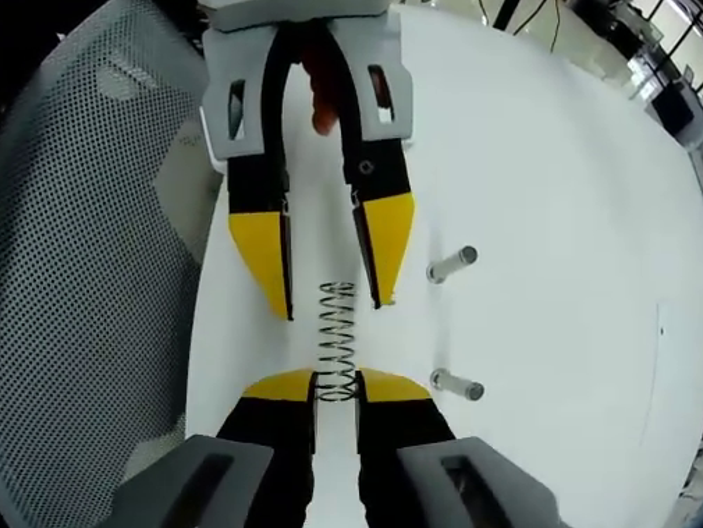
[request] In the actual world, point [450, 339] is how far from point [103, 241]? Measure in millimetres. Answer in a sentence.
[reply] That's roughly 264 mm.
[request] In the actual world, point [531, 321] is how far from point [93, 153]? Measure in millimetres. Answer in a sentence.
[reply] That's roughly 365 mm.
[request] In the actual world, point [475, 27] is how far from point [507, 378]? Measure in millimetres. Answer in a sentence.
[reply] That's roughly 495 mm.
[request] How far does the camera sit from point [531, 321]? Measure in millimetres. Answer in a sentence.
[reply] That's 223 mm.
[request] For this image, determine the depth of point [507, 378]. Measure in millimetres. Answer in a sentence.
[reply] The camera is 209 mm from point [507, 378].
